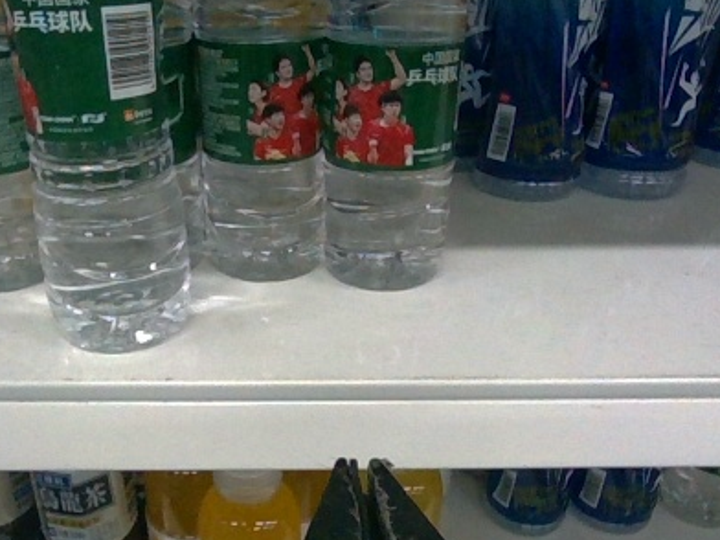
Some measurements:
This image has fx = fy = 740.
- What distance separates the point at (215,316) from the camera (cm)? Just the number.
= 33.8
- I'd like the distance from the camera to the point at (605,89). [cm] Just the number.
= 49.3
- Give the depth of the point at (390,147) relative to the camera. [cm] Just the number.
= 33.3
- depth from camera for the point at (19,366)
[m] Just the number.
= 0.291
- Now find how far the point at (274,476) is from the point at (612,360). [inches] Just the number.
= 7.8
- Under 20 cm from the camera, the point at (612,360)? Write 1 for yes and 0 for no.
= 0
